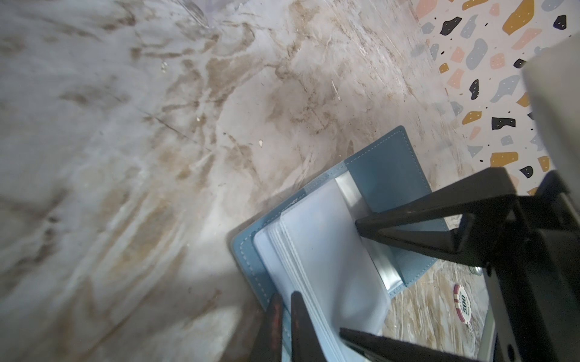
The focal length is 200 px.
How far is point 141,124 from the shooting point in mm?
89

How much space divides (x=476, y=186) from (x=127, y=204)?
0.161 meters

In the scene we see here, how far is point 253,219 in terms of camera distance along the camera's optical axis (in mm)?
109

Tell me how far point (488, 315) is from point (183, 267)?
1.319 ft

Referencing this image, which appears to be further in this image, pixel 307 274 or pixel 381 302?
pixel 381 302

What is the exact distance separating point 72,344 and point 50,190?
0.152ft

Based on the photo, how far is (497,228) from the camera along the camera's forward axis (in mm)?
108

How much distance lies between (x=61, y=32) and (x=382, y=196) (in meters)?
0.184

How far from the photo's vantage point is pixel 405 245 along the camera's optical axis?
5.46 inches

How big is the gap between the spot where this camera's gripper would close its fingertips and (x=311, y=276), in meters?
0.020

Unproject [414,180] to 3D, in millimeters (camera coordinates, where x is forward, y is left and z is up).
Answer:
(151, -95, 6)

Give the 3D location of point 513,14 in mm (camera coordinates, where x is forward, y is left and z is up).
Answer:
(455, -502, 365)

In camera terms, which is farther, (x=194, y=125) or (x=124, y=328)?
(x=194, y=125)

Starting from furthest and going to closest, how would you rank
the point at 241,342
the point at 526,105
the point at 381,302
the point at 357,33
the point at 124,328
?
the point at 526,105 > the point at 357,33 > the point at 381,302 > the point at 241,342 > the point at 124,328

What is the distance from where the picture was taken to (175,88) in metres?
0.101

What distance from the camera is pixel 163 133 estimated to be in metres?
0.093

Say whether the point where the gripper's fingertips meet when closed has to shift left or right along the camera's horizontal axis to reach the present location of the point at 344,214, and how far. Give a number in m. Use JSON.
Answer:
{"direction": "right", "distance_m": 0.039}

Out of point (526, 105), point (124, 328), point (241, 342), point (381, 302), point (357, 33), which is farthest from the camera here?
point (526, 105)

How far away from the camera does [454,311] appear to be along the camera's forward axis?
228 millimetres

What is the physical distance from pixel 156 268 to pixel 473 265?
0.181 metres

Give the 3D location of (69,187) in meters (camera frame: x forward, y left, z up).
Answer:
(0.071, 0.075, 0.001)

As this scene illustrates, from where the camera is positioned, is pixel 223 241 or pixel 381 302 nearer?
pixel 223 241

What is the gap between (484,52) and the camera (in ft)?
1.628

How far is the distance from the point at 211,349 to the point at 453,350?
0.249 metres

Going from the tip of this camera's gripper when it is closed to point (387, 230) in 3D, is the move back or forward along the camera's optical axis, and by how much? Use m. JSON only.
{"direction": "forward", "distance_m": 0.047}

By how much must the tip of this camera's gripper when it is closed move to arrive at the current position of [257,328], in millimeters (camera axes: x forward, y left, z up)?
(2, 13, -10)

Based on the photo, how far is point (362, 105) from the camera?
21.6cm
